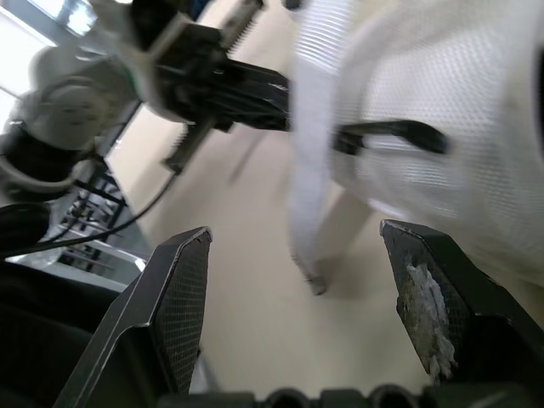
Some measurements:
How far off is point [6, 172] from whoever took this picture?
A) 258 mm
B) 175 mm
A
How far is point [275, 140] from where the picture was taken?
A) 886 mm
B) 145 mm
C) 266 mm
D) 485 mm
C
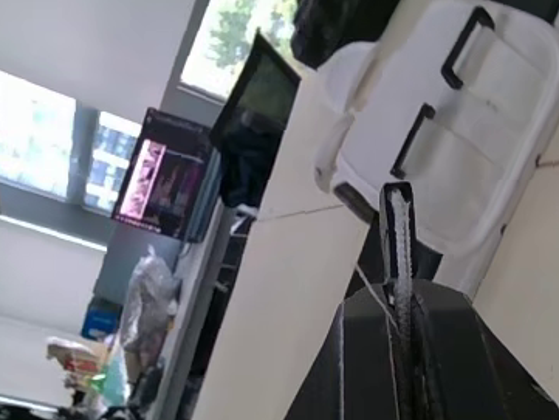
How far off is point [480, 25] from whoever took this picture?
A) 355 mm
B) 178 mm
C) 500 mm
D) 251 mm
D
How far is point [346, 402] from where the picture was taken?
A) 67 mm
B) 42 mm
A
